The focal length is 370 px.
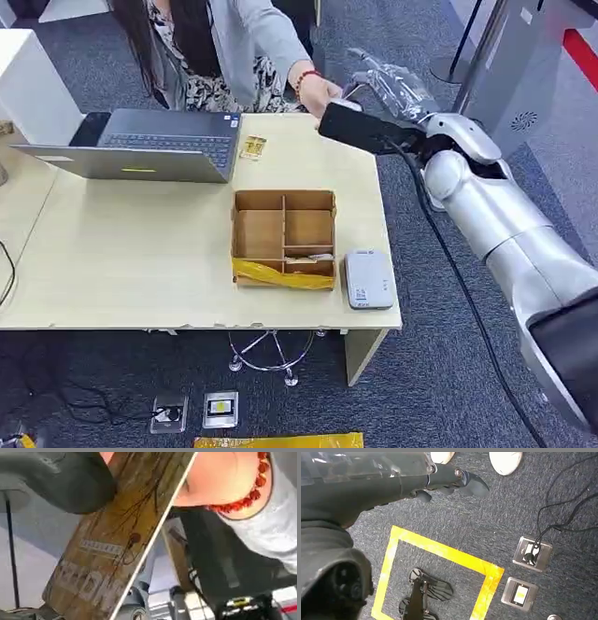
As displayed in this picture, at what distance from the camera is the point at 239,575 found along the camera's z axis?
1.069m

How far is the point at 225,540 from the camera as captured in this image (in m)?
1.084

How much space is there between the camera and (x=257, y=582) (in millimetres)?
1063

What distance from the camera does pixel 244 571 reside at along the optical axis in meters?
1.069

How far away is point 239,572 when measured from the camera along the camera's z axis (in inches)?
42.14

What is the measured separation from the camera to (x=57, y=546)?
10.009 feet

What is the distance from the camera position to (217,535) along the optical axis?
3.573ft
